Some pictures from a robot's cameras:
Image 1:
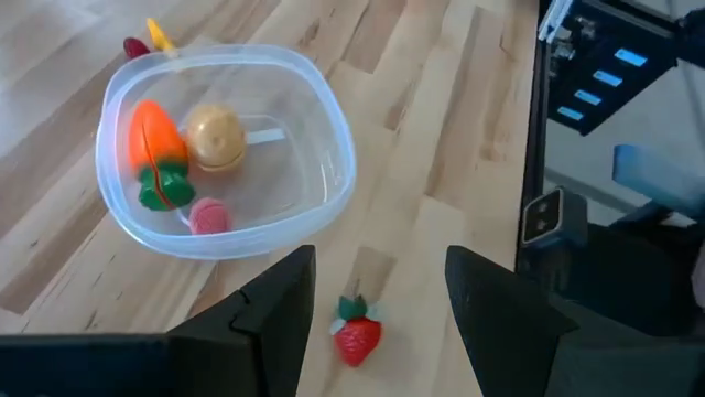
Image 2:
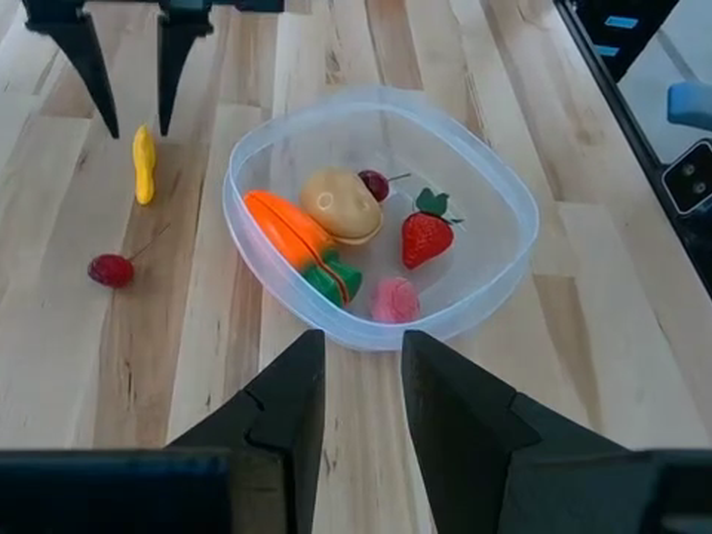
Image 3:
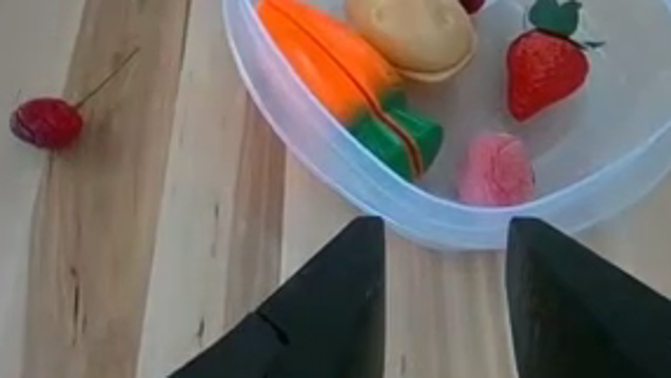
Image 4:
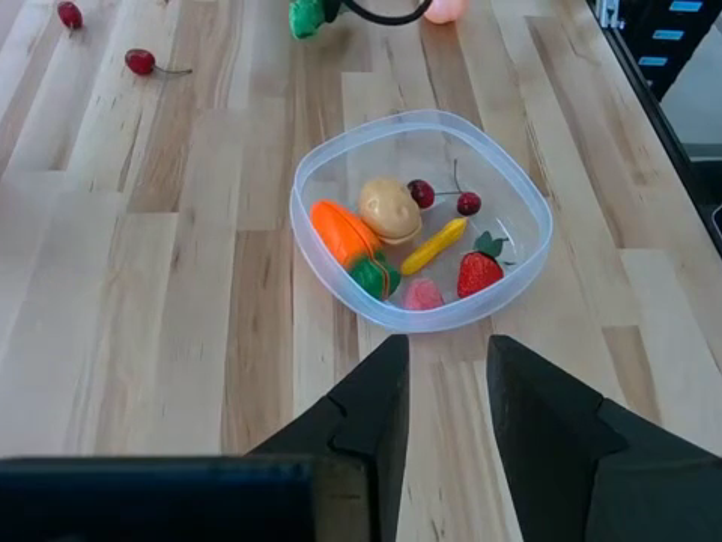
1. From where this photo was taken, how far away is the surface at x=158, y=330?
about 0.343 m
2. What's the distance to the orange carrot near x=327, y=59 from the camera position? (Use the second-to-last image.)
about 0.264 m
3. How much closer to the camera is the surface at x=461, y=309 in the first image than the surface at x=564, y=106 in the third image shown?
0.221 m
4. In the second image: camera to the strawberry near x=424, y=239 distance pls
about 0.295 m
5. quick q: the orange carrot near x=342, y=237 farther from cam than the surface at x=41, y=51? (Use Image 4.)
no
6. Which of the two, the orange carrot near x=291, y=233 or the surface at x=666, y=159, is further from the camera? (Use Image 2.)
the surface at x=666, y=159
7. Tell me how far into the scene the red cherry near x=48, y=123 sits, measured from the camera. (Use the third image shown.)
about 0.285 m
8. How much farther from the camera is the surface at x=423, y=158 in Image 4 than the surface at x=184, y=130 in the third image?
0.139 m
